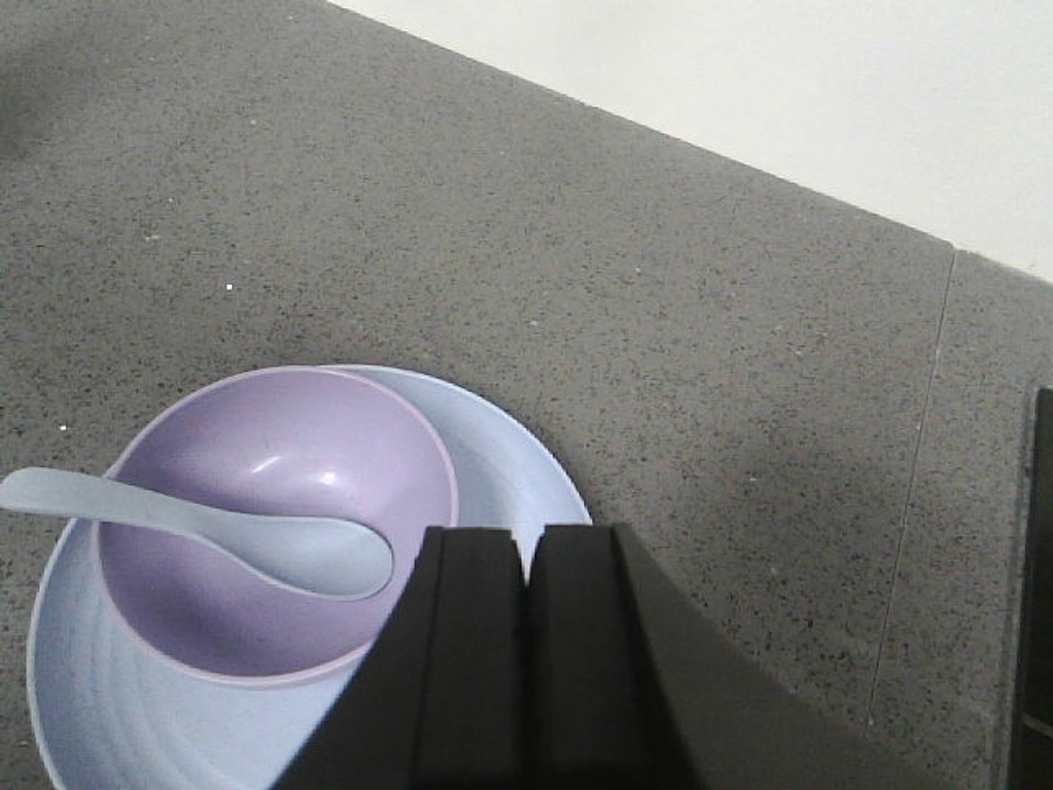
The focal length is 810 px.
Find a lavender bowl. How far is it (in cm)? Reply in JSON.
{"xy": [275, 440], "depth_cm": 36.2}
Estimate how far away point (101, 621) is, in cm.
32.1
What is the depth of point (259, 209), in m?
0.495
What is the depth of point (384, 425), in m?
0.355
